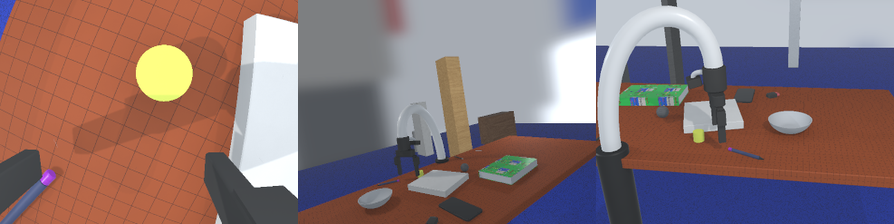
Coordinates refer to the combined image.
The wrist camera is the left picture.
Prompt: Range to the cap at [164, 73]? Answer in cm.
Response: 13.9 cm

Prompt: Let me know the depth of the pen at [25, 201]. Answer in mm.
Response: 177 mm

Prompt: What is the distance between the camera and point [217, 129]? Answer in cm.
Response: 17.4 cm

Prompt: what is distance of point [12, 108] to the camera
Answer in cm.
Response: 17.5 cm

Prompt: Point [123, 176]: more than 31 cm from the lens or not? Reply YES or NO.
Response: NO

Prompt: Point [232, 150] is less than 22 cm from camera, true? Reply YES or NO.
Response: YES

